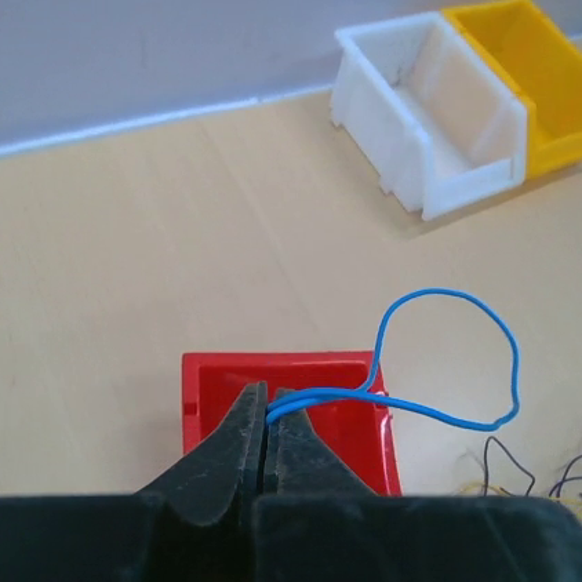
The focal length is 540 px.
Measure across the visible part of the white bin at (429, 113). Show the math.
Real size ≈ 13.2 cm
Opposite edges: (365, 153), (486, 65)
Apparent size = √((486 - 365)² + (153 - 65)²) = 150 px
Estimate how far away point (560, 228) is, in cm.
52.3
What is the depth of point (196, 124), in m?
0.497
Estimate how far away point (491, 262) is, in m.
0.487
